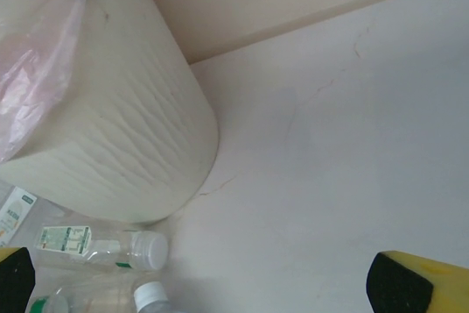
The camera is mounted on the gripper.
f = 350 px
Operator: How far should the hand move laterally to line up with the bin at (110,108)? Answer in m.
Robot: Left: 0.069 m
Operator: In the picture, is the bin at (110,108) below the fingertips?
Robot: No
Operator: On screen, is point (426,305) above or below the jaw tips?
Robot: Below
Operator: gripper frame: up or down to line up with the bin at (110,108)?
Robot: Down
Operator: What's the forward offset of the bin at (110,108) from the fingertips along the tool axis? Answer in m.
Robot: Around 0.181 m
